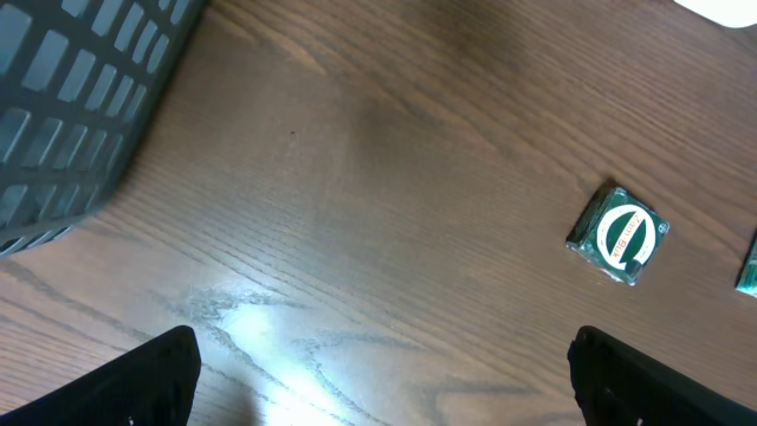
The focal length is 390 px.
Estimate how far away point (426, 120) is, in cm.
32.8
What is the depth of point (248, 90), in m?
0.308
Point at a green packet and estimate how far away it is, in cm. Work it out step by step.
Location: (619, 232)
Opposite edges: (583, 212), (652, 255)
Apparent span = √((652 - 583)² + (255 - 212)²) = 81 px
Real span ≈ 6.7 cm
Depth = focal length · real span / apparent span = 390 · 6.7 / 81 = 32.3 cm
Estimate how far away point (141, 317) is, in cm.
30.5
